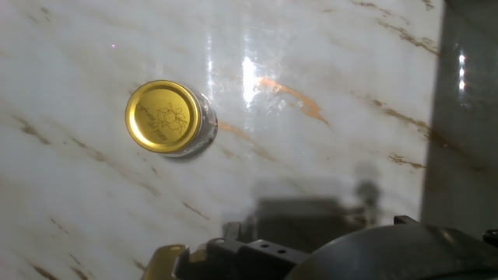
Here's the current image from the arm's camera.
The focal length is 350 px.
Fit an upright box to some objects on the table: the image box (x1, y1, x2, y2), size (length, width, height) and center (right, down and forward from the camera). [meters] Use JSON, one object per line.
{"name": "glass jar with gold lid", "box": [126, 81, 217, 157], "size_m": [0.078, 0.068, 0.091], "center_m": [-0.077, -0.022, 0.383]}

